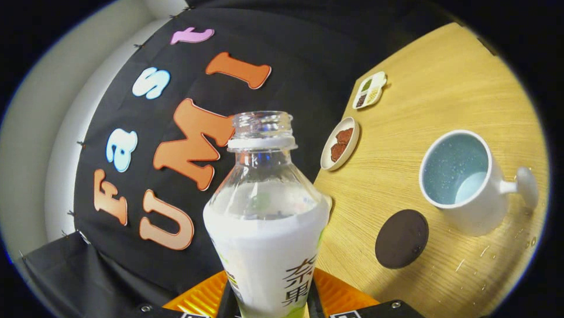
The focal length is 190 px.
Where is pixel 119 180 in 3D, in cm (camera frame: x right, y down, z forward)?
(-78.3, 8.0, 67.5)

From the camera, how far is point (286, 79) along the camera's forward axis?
29.73 inches

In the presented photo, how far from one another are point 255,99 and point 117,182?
78.5 centimetres

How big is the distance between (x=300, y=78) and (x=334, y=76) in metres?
0.160

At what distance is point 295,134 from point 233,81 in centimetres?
37.7

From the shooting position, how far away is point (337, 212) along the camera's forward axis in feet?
1.307

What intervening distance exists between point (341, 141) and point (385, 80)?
0.277 meters

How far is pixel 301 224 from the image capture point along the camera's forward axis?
7.1 cm

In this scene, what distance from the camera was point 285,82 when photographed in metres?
0.753

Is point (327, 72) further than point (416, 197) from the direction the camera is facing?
Yes

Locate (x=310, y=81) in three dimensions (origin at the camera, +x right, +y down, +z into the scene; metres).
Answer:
(0.123, -0.385, 0.761)

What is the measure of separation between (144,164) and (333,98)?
87.7cm

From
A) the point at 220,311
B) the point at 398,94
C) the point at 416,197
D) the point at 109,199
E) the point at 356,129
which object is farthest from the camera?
the point at 109,199

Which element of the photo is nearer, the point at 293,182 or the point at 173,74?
the point at 293,182

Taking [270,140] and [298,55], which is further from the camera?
[298,55]

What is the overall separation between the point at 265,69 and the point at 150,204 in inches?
32.89

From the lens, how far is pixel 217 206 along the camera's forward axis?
3.05 inches

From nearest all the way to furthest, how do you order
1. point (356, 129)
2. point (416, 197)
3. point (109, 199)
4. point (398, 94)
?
point (416, 197), point (398, 94), point (356, 129), point (109, 199)

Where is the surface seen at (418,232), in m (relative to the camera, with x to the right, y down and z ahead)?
(0.176, 0.095, 0.180)

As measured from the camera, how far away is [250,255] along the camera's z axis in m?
0.068

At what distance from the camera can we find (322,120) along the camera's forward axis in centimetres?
74.2

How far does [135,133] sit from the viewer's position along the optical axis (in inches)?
27.57

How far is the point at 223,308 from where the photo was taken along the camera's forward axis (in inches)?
2.65
